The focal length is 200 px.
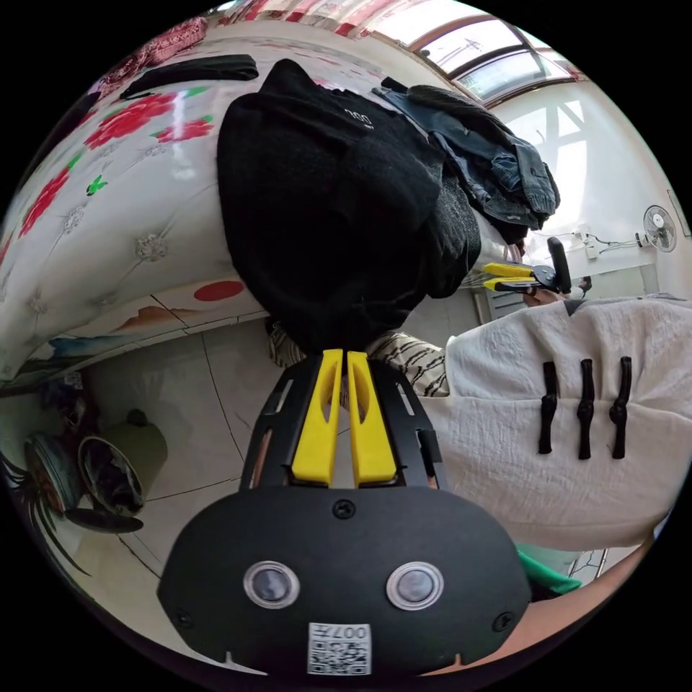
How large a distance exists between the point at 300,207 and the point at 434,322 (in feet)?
4.709

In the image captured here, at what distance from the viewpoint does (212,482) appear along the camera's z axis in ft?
2.196

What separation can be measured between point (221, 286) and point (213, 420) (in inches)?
28.55

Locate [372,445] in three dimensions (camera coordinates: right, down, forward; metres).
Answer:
(0.008, 0.035, 0.070)

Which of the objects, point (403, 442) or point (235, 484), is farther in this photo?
point (235, 484)

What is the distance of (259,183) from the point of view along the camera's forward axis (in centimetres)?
13.8

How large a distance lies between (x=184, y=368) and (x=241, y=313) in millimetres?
490

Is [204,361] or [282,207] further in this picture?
[204,361]

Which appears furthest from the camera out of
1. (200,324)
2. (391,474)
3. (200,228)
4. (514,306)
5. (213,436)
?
(514,306)

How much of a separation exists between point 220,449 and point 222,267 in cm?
85.5

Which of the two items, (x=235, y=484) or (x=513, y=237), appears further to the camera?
(x=235, y=484)

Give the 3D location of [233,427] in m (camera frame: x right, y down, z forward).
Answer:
(-0.518, 0.336, 0.771)

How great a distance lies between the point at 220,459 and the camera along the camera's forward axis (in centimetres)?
71.6

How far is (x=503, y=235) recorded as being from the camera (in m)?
0.558

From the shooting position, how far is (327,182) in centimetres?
16.7

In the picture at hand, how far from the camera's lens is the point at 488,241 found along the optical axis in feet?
1.518

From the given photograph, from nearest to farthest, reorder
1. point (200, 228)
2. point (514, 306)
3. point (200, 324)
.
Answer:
1. point (200, 228)
2. point (200, 324)
3. point (514, 306)

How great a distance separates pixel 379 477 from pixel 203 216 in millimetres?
224

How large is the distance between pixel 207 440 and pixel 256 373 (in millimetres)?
386

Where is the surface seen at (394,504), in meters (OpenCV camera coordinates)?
(0.012, 0.043, 0.046)

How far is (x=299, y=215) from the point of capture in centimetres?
17.6

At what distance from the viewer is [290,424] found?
7.5cm

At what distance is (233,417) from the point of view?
78.0 centimetres
